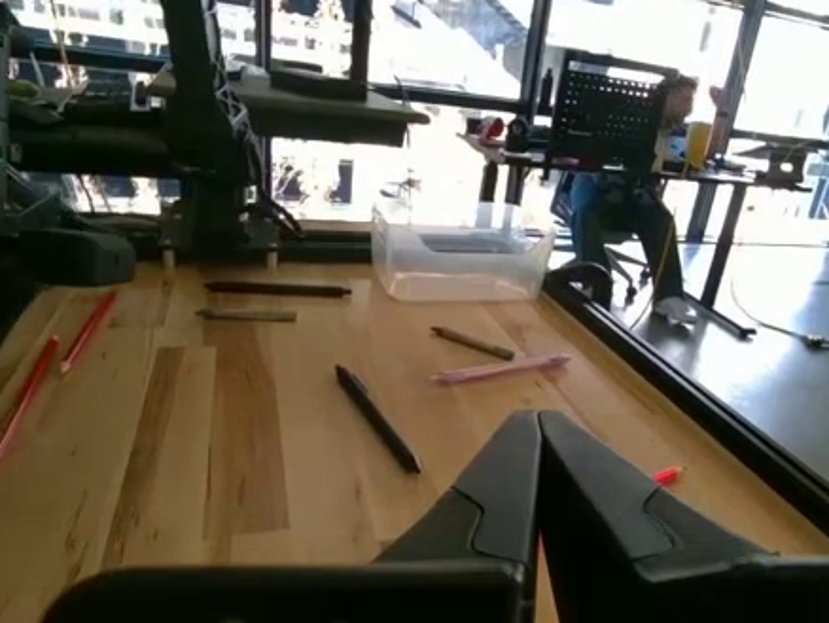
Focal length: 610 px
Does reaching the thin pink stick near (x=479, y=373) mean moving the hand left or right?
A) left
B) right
A

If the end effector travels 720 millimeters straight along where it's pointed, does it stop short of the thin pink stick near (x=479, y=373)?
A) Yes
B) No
B

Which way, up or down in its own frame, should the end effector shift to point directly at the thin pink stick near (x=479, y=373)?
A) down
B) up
A

